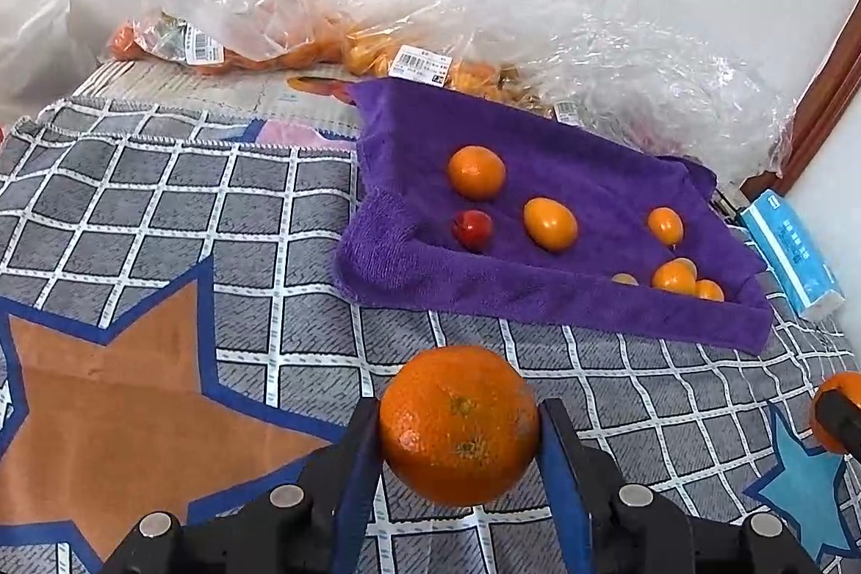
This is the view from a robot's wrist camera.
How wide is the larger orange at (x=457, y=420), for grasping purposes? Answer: Approximately 3.7 cm.
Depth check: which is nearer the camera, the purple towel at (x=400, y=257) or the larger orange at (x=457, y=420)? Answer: the larger orange
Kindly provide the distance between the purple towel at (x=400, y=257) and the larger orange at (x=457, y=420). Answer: Approximately 12.5 cm.
